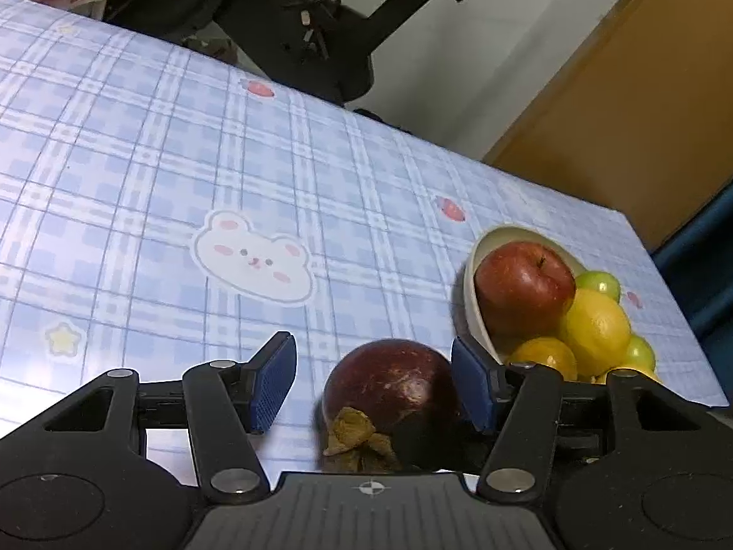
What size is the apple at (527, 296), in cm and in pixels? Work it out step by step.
Physical span: about 6.1 cm
Endpoints: (508, 241), (541, 337)
Span in pixels = sqrt((541 - 508)^2 + (337 - 241)^2) = 102 px
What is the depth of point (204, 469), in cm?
6.2
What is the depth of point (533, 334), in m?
0.259
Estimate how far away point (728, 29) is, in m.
0.452
